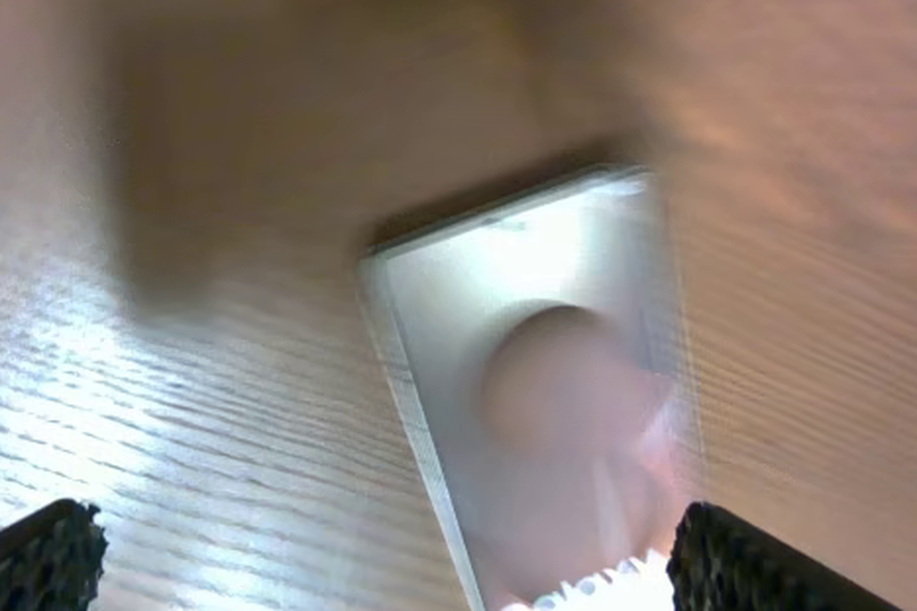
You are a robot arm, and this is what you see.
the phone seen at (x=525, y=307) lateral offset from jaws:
Right: 0.035 m.
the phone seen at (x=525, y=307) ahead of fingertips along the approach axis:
0.081 m.
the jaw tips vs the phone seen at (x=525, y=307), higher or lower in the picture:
Lower.
